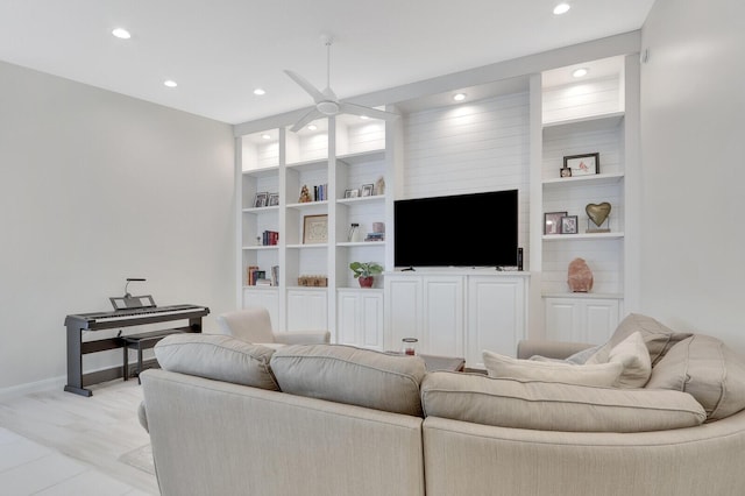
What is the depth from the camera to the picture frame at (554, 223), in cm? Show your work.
Edges: (543, 214), (568, 214)
Physical size across the view ≈ 24.8 cm
Size in pixels = 568 − 543 = 25 px
Focal length ≈ 410 px
Depth = focal length × physical size ÷ size in pixels = 410 × 24.8 ÷ 25 = 406.7 cm
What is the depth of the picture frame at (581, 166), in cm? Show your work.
Edges: (562, 167), (600, 164)
Physical size across the view ≈ 37.2 cm
Size in pixels = √((600 − 562)² + (167 − 164)²) = 38 px
Depth = focal length × physical size ÷ size in pixels = 410 × 37.2 ÷ 38 = 401.4 cm
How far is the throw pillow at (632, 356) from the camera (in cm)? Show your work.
Edges: (633, 332), (633, 388)
Physical size across the view ≈ 20.8 cm
Size in pixels = 388 − 332 = 56 px
Depth = focal length × physical size ÷ size in pixels = 410 × 20.8 ÷ 56 = 152.3 cm
